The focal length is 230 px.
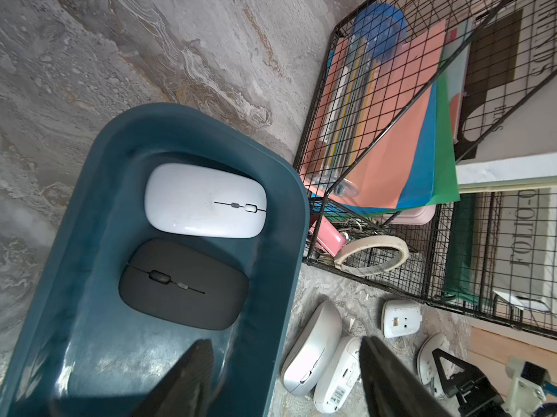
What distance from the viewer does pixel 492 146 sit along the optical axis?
20.4 centimetres

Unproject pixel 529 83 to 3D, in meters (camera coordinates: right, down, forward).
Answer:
(0.218, -0.102, 0.198)

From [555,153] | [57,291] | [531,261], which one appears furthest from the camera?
[531,261]

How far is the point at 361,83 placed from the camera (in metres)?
0.299

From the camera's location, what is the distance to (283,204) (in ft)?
0.772

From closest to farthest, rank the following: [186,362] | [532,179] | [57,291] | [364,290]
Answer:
[186,362]
[57,291]
[532,179]
[364,290]

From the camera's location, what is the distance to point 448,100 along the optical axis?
242 millimetres

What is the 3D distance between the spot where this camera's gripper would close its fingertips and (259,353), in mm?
139

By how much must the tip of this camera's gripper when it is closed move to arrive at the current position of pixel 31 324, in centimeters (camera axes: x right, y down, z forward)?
(-12.6, 0.2, 2.5)

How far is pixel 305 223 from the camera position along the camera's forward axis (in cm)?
21.5

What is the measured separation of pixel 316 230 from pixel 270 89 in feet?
0.540

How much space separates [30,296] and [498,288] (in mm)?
427

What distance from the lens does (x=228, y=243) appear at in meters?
0.239

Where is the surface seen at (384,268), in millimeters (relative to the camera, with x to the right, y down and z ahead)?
(145, 77, 315)

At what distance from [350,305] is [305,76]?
30.6cm

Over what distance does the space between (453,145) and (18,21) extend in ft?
1.183

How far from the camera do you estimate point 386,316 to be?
362 millimetres

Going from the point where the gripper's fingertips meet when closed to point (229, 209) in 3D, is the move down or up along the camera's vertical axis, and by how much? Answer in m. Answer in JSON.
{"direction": "up", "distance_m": 0.051}

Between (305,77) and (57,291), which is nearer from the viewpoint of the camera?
(57,291)

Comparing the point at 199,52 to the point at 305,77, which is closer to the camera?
the point at 199,52

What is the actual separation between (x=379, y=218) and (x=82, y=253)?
276mm

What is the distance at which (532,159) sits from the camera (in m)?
0.183

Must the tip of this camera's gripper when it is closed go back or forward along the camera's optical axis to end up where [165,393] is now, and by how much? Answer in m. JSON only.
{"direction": "back", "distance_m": 0.030}

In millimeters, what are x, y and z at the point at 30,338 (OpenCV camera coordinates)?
(-122, 60, 118)

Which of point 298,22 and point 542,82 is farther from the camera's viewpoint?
point 298,22

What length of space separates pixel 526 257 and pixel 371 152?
19.1cm

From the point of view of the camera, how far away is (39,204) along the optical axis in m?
0.169
